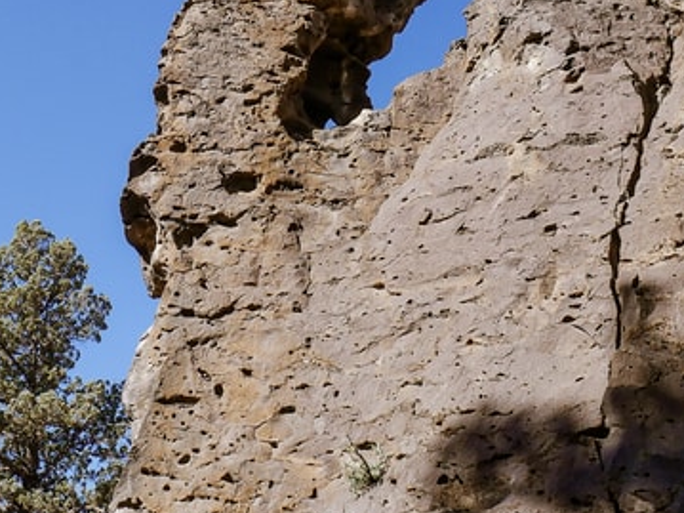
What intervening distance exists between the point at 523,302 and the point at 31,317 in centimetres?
1544

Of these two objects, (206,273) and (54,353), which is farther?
(54,353)

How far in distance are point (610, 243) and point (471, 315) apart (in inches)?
24.7

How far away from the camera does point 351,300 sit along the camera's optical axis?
569 centimetres

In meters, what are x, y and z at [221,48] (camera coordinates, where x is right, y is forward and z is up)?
(-0.68, 6.77, 1.17)

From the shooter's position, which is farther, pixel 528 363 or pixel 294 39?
pixel 294 39

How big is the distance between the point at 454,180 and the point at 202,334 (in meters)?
1.46

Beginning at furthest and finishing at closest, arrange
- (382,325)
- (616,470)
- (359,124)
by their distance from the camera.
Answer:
(359,124) > (382,325) > (616,470)

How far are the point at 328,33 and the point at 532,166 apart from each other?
7.08 feet

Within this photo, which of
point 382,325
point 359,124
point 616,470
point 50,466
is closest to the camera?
point 616,470

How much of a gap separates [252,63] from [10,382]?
12697mm

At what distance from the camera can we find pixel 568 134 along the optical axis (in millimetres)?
5296

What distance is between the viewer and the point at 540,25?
5.73 m

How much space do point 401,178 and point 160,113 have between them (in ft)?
4.80

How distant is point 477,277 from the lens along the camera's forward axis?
5188 millimetres

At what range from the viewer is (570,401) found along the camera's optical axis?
454cm

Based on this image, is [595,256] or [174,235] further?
[174,235]

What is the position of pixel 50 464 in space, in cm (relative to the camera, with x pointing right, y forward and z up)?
(-439, 1801, -315)

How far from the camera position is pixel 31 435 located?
17716 mm

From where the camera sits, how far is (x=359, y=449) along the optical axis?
513 cm

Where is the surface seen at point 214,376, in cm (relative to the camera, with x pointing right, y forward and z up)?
(-62, 584, -58)

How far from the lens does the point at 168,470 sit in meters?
5.70

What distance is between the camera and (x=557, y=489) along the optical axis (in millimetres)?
4384
